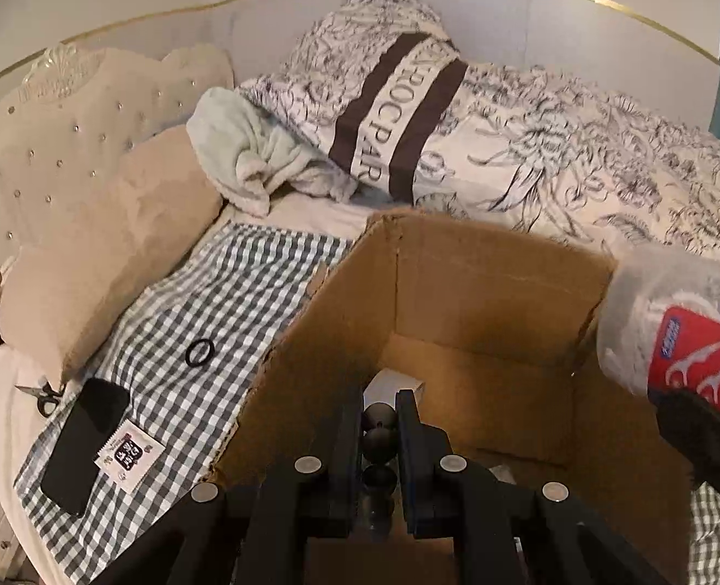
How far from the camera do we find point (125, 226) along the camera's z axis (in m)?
0.407

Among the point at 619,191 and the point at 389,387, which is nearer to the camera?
the point at 389,387

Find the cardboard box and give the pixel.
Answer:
(498,291)

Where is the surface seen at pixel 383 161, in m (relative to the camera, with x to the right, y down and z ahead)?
(0.032, -0.182, 0.442)

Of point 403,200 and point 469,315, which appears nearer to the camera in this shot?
point 469,315

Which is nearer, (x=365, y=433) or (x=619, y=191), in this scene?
(x=365, y=433)

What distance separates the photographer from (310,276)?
0.439 m

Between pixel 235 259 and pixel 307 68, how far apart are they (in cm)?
50.1

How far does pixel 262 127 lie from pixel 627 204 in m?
0.631

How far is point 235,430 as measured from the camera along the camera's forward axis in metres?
0.131

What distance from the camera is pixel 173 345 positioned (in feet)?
1.166

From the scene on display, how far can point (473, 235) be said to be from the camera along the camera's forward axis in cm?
25.2

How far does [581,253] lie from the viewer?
0.717 feet

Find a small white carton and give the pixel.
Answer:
[398,381]

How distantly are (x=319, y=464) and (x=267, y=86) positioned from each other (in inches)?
24.30

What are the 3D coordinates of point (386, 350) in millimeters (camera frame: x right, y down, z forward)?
(27, 60, 343)

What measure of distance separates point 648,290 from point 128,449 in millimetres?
399

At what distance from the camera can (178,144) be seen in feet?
1.771

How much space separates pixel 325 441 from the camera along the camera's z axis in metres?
0.090
